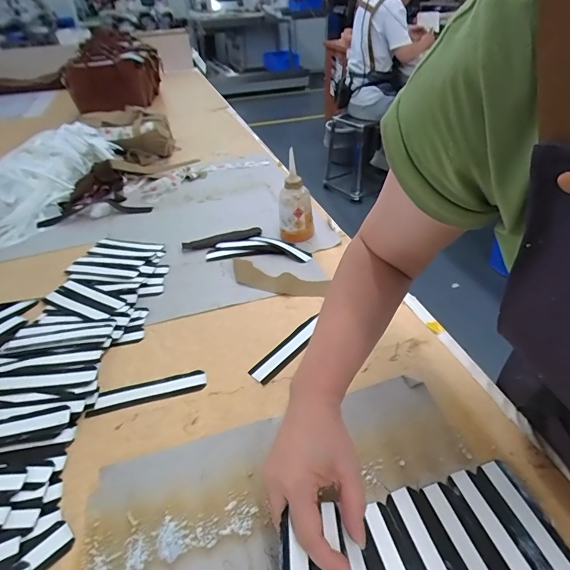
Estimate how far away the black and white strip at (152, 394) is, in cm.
46.9
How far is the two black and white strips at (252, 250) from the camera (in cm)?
71.3
